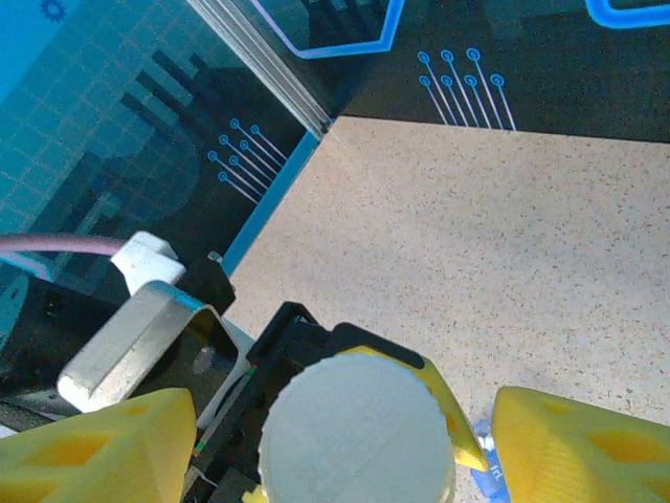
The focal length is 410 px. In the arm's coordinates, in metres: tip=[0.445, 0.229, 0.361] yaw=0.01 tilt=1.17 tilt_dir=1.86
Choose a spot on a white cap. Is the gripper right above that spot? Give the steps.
White cap: at (354, 430)
Where the gripper would land: (342, 408)
Offset right in the image ~ 0.005 m
Offset up in the image ~ -0.006 m
Image right, in the arm's axes = (cos(yaw), sin(yaw)) = (cos(0.01), sin(0.01)) = (1.000, 0.010)
Image up, in the arm's axes = (-sin(yaw), cos(yaw)) = (-0.010, 1.000)
Move = offset right * image right + offset up * image up = 0.005 * (1.000, 0.010) + (-0.006) * (-0.010, 1.000) = (0.005, -0.006) m
Target = tip + move = (0.445, 0.229) + (0.005, -0.006) = (0.450, 0.223) m
Distance to move = sqrt(0.005**2 + (-0.006)**2) = 0.008 m
Lined up (within 0.02 m)? 0.008 < 0.02, so yes
